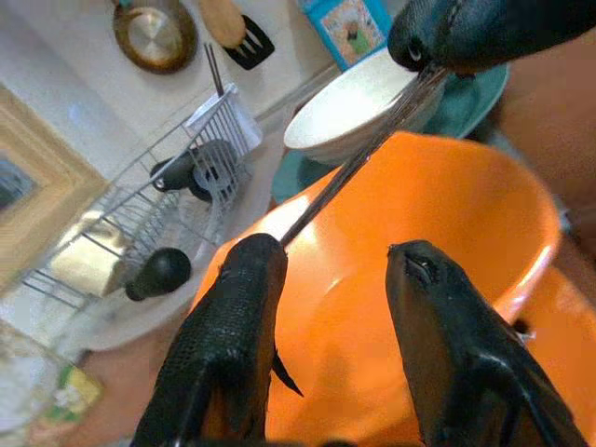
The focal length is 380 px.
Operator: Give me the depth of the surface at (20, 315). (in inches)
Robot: About 18.3 inches
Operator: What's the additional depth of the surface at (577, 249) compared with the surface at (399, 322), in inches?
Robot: About 3.8 inches
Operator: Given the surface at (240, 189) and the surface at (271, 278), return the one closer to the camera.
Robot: The surface at (271, 278)
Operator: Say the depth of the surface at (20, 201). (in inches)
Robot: About 23.6 inches
